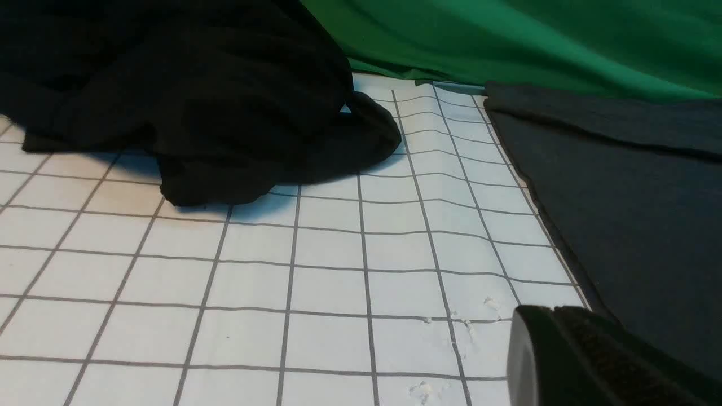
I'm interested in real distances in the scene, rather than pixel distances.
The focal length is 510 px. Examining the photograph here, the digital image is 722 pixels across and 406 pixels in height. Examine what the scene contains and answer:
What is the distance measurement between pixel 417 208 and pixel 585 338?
0.296m

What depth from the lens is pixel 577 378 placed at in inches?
3.53

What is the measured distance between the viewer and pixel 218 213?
1.174ft

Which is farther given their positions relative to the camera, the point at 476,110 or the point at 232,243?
the point at 476,110

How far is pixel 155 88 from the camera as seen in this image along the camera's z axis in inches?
14.43

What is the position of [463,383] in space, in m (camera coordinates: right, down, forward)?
(0.053, 0.092, 0.270)

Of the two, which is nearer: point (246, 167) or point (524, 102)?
point (246, 167)

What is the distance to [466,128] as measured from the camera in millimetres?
523

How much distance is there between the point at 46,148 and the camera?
0.391m

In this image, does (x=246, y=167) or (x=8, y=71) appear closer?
(x=246, y=167)

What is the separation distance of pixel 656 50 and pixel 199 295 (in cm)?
61.0

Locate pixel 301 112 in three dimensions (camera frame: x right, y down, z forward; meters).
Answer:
(-0.048, -0.075, 0.395)

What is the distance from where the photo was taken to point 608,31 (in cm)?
61.0

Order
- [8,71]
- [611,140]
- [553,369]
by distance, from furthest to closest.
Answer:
[611,140] → [8,71] → [553,369]

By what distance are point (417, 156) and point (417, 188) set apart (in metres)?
0.052

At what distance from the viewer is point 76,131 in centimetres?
37.6

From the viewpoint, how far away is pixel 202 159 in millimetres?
340

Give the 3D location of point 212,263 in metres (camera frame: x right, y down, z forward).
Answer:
(-0.093, 0.034, 0.318)

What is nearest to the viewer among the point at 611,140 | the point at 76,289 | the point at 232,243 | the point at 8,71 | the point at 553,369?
the point at 553,369

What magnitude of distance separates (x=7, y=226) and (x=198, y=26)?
198 millimetres

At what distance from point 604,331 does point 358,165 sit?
0.332 metres

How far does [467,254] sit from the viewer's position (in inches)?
14.02

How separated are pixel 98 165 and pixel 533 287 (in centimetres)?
32.7
